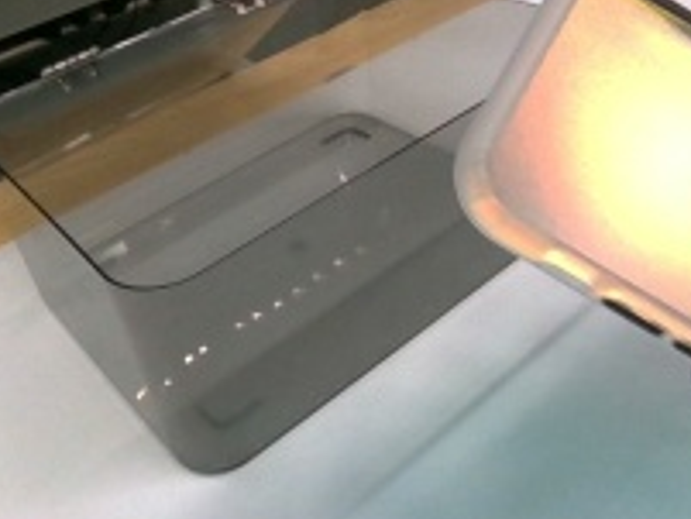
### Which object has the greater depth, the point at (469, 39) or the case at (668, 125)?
The point at (469, 39).

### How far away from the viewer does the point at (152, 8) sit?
215.3 cm.

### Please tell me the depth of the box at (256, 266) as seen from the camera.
23.6 cm.

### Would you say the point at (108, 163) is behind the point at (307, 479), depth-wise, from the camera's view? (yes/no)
Yes.

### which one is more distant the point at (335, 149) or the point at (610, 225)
The point at (335, 149).

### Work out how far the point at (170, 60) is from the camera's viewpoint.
37.7 cm.

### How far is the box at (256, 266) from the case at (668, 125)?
13.3 cm.

